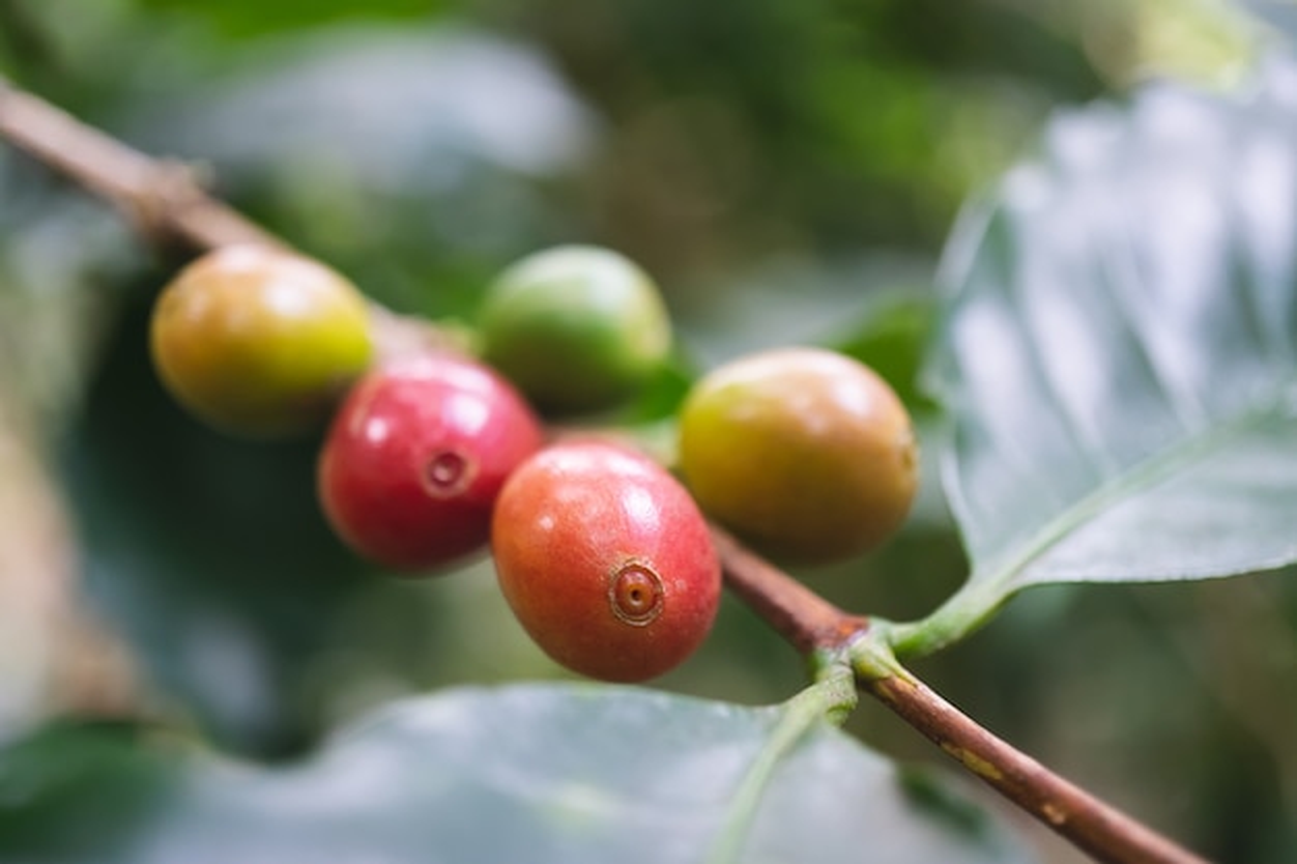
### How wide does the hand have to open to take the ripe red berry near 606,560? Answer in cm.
1.4 centimetres

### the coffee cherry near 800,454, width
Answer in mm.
13 millimetres

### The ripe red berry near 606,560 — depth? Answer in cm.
10.0 centimetres

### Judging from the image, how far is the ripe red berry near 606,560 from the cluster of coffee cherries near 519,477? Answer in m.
0.010 metres

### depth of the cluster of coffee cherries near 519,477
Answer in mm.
107 millimetres

